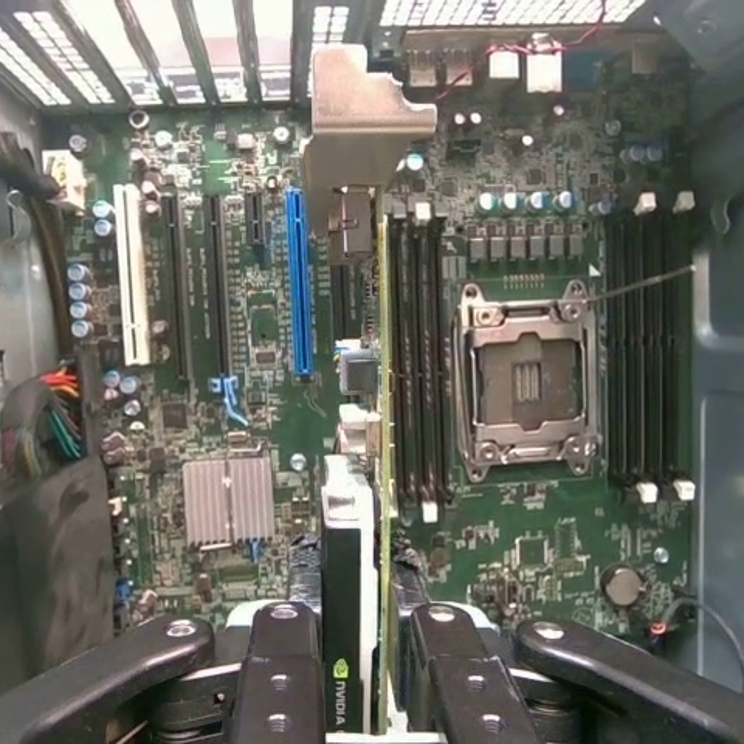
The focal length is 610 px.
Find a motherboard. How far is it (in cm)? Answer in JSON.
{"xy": [535, 220], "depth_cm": 31.3}
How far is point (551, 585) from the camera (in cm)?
32.9
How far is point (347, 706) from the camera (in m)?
0.122
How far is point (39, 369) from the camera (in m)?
0.282
